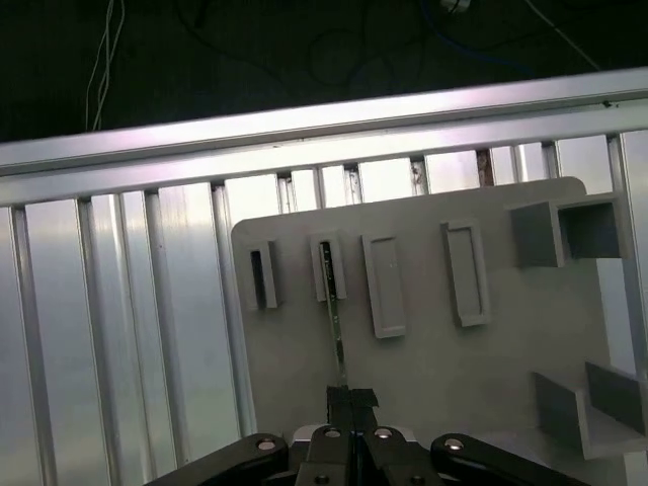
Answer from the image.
The distance between the camera and the slotted block at pixel (338, 275) comes out to 20.7 centimeters.
The distance between the camera and the ribbed table at pixel (123, 315) comes out to 23.7 centimeters.
The distance between the camera and the grey fixture plate at pixel (435, 376) comes out to 22.9 centimeters.
